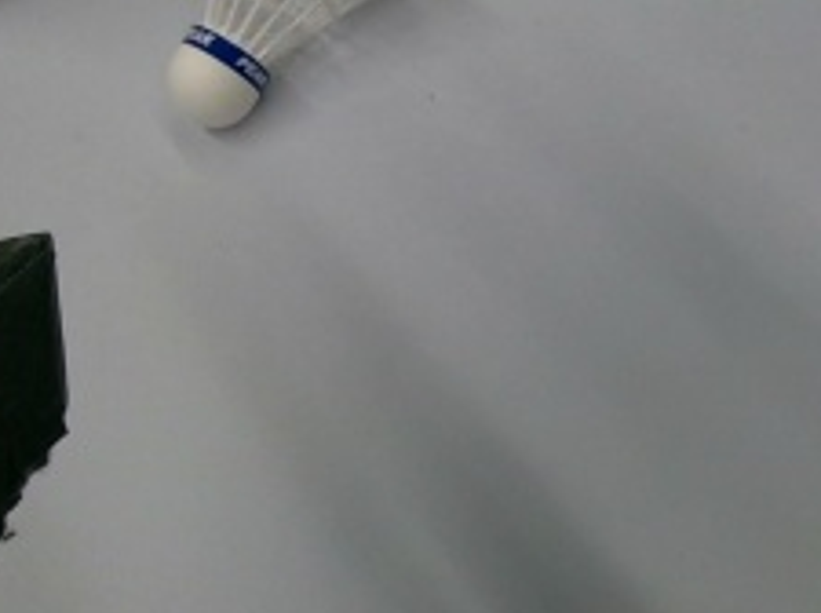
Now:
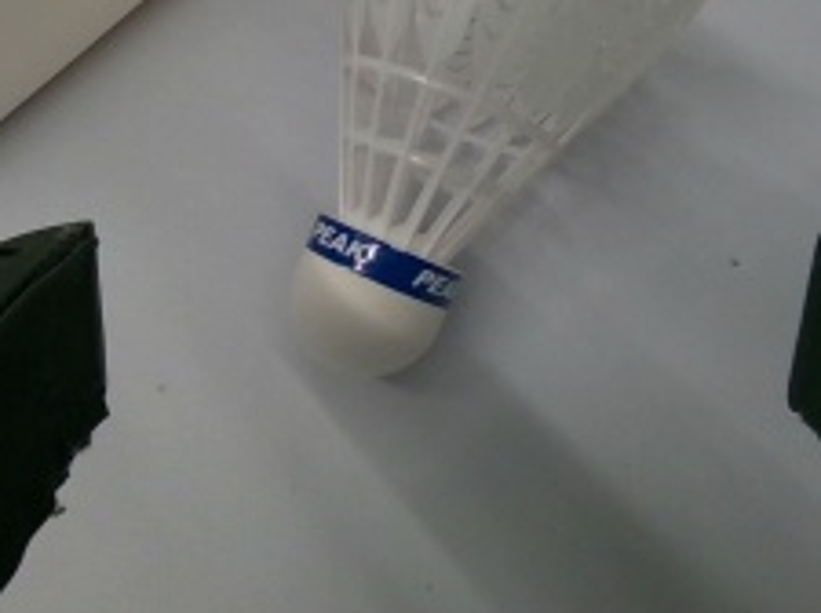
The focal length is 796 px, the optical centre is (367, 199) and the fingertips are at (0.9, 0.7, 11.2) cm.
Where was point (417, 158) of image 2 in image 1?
out of view
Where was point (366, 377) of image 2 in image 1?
[204, 128]
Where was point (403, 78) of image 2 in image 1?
out of view
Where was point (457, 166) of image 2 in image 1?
[271, 2]
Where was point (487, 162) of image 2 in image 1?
[289, 4]
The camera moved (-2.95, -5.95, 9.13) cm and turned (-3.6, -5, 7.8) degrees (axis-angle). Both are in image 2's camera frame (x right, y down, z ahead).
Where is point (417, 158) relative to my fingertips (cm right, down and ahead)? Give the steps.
Match in image 1: out of view, so can't triangulate
Estimated depth ≈ 12.1 cm
Right of the camera = (x - centre x) · depth / focal length = (417 - 367) · 12.1 / 796 = 0.8 cm
Down from the camera = (y - centre y) · depth / focal length = (158 - 199) · 12.1 / 796 = -0.6 cm
From the fingertips = (right, down, depth) - fingertips = (0.8, -0.6, 12.1) - (0.9, 0.7, 11.2) = (-0.1, -1.3, 0.9) cm
Would closing now pinch that exact spot? maybe
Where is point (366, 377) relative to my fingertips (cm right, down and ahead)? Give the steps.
Match in image 1: (204, 128)
Lens distortion: small
Without the rotation = (204, 128) rotated by (3.6, 5, -7.8) degrees = (263, 97)
Disparity in y = 97 - 377 = -280 px
Pixels from centre = 97 - 199 = -102 px
Depth = (focal length · move down - pixels from centre · move ahead) / disparity = (796 · (-5.95) - (-102) · 9.13) / (-280) = (-4736.2 - (-931.26)) / (-280) = -3804.94 / (-280) = 13.6 cm
Right of the camera = (x - centre x) · depth / focal length = (366 - 367) · 13.6 / 796 = 0.0 cm
Down from the camera = (y - centre y) · depth / focal length = (377 - 199) · 13.6 / 796 = 3.0 cm
From the fingertips = (right, down, depth) - fingertips = (0.0, 3.0, 13.6) - (0.9, 0.7, 11.2) = (-0.9, 2.3, 2.4) cm
Would closing now pinch that exact spot? no
